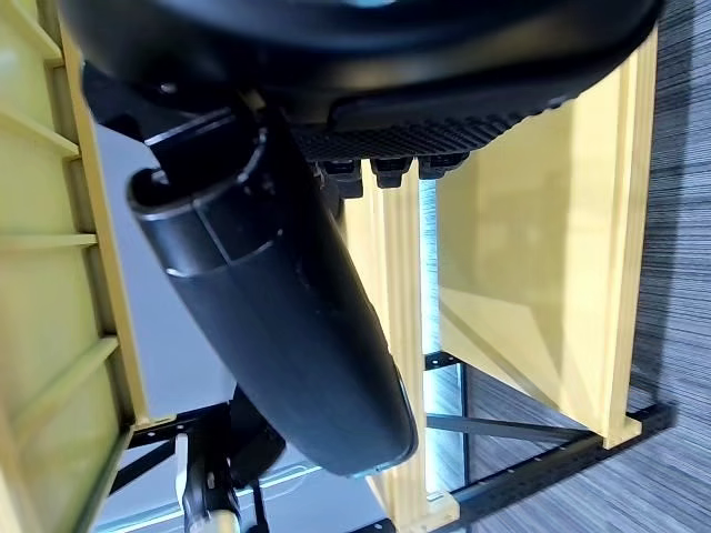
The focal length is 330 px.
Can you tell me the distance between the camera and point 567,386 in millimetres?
587

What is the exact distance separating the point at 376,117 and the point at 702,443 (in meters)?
0.852

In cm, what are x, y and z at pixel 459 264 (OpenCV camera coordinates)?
(24.7, -2.9, 80.4)

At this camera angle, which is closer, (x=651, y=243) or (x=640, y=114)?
(x=640, y=114)

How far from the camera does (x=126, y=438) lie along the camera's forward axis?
55.9 cm

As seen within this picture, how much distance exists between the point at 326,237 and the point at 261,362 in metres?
0.028

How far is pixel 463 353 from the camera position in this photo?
2.728ft

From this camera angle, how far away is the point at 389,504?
1.288ft

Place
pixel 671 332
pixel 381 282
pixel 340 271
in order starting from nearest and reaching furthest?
pixel 340 271 → pixel 381 282 → pixel 671 332

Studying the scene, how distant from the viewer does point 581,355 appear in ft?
1.823

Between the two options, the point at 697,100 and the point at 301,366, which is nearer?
the point at 301,366

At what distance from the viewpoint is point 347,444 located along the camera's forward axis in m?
0.083

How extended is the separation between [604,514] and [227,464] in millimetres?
878

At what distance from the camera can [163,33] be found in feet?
0.139

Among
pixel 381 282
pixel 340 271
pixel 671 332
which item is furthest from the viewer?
pixel 671 332

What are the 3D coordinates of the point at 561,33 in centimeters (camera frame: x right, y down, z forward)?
(2.8, -3.4, 4.6)

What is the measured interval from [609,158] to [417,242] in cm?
35.6

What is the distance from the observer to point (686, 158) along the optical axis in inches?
22.13

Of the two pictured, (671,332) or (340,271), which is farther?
(671,332)

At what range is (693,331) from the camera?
574mm

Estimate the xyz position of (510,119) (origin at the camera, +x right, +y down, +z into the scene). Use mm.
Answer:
(30, -31, 65)

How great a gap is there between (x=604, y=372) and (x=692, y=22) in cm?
58.3

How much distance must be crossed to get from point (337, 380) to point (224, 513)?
35.0 centimetres
